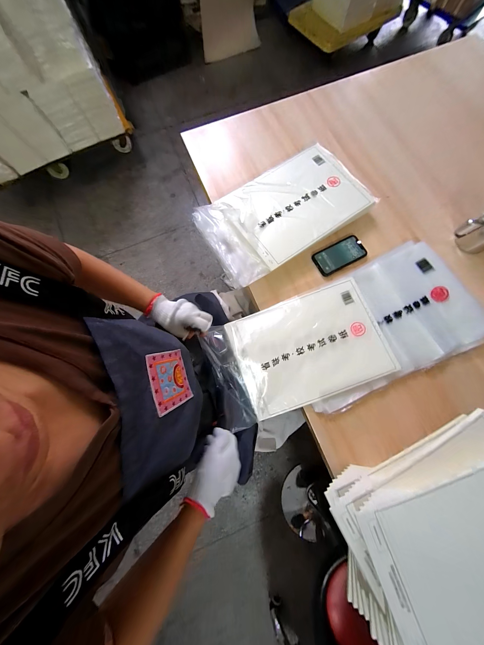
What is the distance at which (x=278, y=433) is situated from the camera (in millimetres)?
587

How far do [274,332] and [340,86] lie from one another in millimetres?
928

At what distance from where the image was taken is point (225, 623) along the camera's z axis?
109.4cm

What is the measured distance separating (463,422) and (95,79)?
2261 millimetres

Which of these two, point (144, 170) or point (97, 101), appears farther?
point (144, 170)

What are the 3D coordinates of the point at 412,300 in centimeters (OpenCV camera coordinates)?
(46.0, -6.0, 55.2)

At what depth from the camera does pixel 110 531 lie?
0.181m

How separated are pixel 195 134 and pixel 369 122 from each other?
585 mm

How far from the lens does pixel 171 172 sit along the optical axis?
65.64 inches

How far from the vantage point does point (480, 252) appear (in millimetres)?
578

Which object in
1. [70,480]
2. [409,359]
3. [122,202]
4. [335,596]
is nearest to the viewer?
[70,480]

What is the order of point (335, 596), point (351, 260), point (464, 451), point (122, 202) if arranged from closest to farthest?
1. point (464, 451)
2. point (351, 260)
3. point (335, 596)
4. point (122, 202)

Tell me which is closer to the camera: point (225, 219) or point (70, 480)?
point (70, 480)

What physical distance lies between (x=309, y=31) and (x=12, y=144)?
241.9 cm

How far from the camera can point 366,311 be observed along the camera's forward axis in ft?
1.766

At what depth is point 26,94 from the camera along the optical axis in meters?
1.131

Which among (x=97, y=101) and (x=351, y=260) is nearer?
(x=351, y=260)

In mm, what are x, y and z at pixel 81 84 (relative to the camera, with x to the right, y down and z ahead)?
(-947, -1400, 1201)

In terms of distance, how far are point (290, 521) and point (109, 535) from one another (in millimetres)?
1605

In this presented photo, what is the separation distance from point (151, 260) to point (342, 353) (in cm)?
150.3

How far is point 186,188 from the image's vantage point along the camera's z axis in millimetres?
1626

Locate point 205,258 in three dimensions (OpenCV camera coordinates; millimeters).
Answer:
(-273, -473, 1519)

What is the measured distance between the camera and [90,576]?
16.2 centimetres
